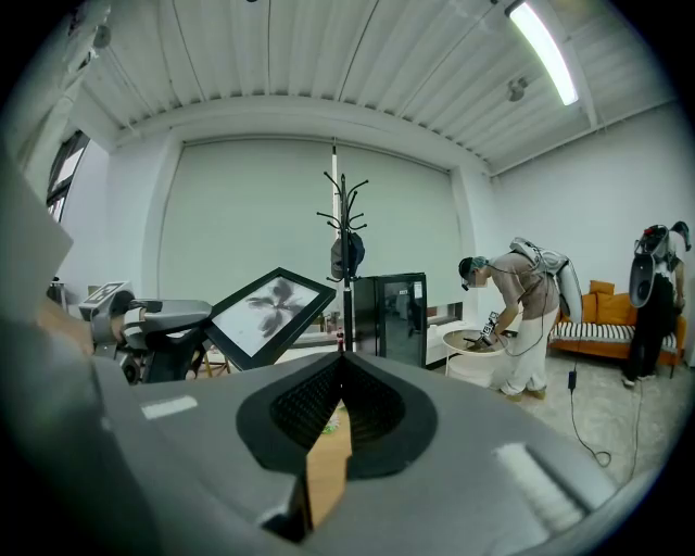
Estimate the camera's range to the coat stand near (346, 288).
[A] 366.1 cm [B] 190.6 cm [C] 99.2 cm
C
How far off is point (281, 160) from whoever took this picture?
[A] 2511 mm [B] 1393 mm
B
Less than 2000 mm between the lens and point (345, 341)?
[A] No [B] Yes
B
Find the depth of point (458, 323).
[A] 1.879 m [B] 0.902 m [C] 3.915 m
A
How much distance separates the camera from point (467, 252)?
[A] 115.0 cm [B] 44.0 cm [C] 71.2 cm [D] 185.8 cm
D
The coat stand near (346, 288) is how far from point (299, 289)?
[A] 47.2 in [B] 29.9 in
B
